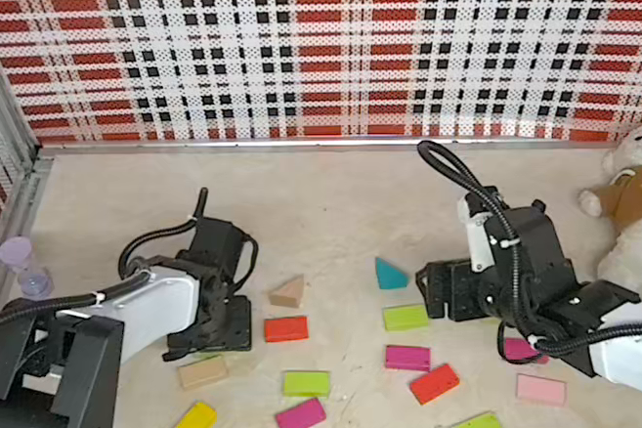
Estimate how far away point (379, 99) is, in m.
1.241
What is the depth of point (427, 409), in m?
0.930
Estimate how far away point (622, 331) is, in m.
0.593
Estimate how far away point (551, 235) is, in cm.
68.4
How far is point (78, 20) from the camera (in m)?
1.085
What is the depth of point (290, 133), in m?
1.286
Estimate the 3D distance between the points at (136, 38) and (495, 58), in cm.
57.7
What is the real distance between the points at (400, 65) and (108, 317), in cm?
74.5
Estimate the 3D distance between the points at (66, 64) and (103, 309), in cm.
70.5
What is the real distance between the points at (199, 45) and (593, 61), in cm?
63.7
